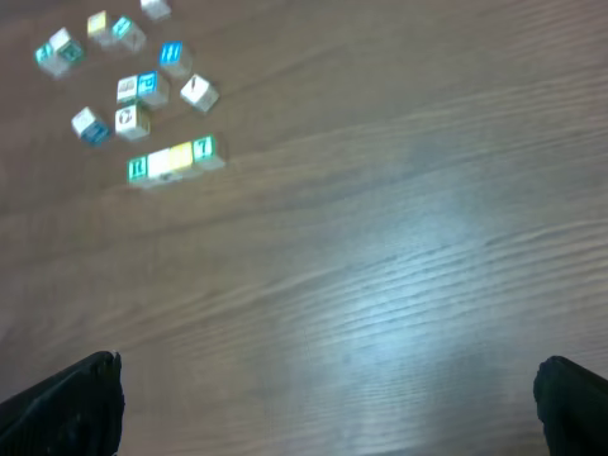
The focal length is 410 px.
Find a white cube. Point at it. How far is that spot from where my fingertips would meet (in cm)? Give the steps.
Where the fingertips would meet: pixel (340, 377), depth: about 9.5 cm
White cube: pixel (132, 127), depth: about 53.0 cm
Ahead = object depth - fingertip depth = 53.0 - 9.5 = 43.5 cm
Right of the fingertips: about -27.0 cm
Down from the fingertips: about -16.3 cm
Total distance = sqrt(ahead^2 + right^2 + down^2) = sqrt(43.5^2 + (-27.0)^2 + (-16.3)^2) = 53.7 cm
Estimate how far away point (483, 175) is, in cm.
43.2
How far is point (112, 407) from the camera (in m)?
0.09
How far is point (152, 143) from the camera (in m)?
0.55
